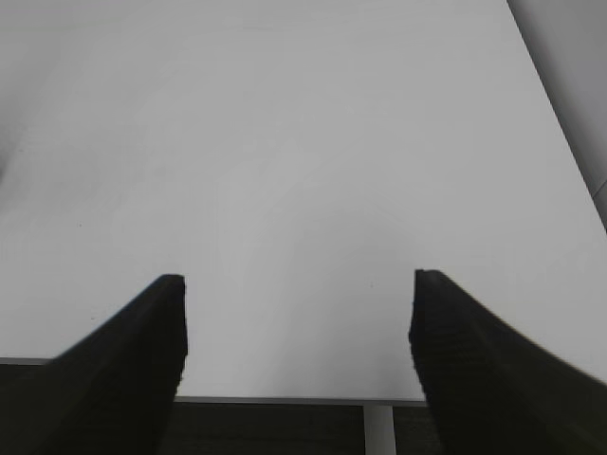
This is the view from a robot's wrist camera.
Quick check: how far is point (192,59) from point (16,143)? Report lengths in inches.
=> Approx. 7.8 inches.
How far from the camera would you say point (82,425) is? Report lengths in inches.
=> Approx. 2.6 inches.
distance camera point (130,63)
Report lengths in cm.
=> Approx. 52.2 centimeters.
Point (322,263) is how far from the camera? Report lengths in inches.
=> Approx. 15.0 inches.
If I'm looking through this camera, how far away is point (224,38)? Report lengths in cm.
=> Approx. 54.9 centimeters.
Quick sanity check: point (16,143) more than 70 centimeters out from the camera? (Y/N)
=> N.
